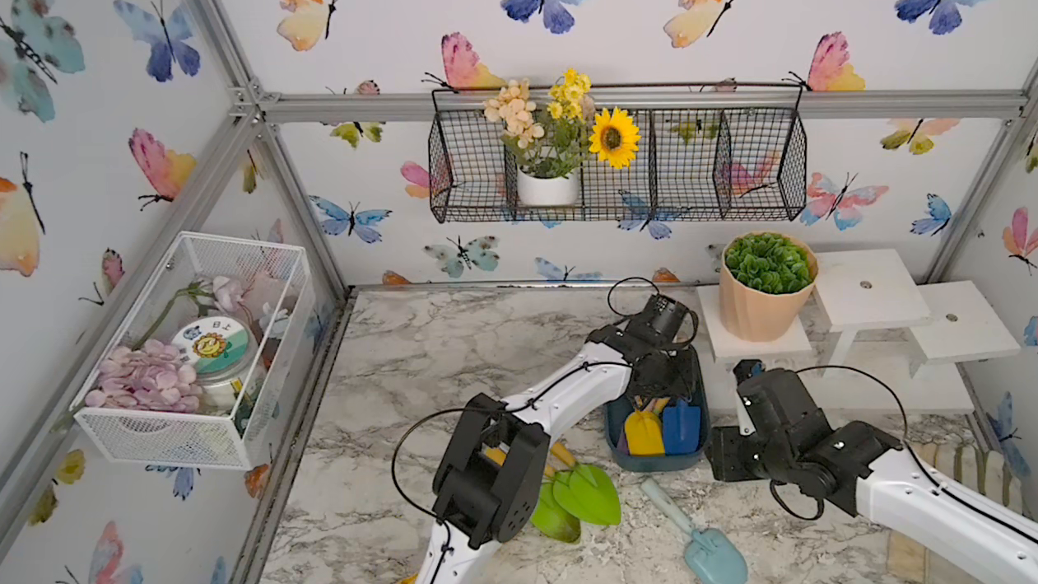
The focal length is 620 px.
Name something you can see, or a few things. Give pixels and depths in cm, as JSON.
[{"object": "terracotta pot green plant", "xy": [768, 277], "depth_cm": 85.2}, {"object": "white pot with flowers", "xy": [559, 128], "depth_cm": 88.3}, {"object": "pink artificial hydrangea flowers", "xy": [153, 375], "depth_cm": 60.9}, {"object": "round tin green lid", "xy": [221, 351], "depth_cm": 66.5}]
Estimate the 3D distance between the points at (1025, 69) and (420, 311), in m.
1.083
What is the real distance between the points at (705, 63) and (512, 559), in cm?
78.4
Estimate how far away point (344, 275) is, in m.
1.235
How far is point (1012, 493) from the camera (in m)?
0.960
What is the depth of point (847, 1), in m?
0.860
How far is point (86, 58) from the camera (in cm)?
68.9
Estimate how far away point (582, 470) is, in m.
0.960
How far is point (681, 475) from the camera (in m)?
0.980
